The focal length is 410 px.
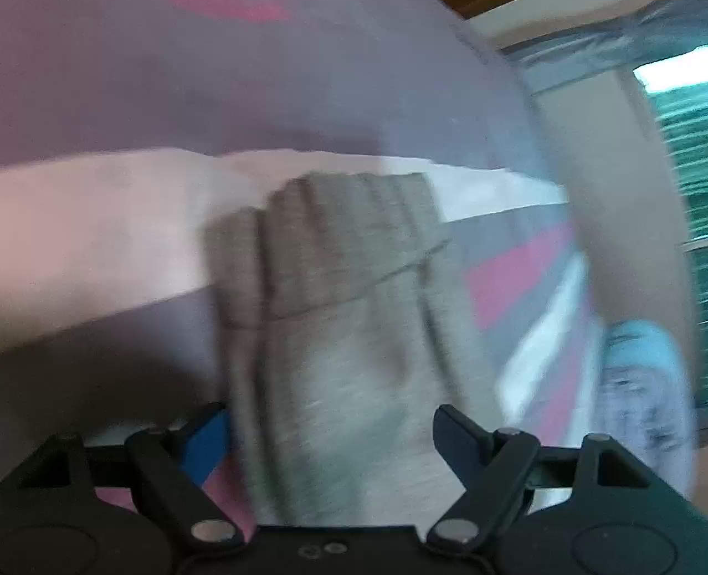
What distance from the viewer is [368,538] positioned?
0.058 m

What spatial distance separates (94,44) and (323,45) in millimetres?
161

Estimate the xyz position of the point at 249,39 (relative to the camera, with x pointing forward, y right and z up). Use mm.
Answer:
(192, -56, 138)

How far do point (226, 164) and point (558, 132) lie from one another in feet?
5.901

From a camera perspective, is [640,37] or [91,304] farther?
[640,37]

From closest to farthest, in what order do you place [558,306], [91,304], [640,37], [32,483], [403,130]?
[32,483] < [91,304] < [403,130] < [558,306] < [640,37]

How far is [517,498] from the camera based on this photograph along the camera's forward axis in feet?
0.234

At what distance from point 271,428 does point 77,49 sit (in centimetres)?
17.1

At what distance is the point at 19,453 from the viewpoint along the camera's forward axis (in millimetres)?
81

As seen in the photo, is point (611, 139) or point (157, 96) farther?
point (611, 139)

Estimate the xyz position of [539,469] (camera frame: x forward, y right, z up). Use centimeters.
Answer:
(8.4, 4.5, -4.3)

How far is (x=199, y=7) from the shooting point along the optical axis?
0.169 meters

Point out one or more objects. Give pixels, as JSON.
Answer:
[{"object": "ribbed cuff", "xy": [346, 283]}]

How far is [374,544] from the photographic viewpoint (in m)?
0.057

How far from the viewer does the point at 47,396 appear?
93mm

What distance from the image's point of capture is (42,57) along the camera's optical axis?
0.345 ft

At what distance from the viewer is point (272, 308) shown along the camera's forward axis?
15.1cm

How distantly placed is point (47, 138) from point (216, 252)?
0.080 m
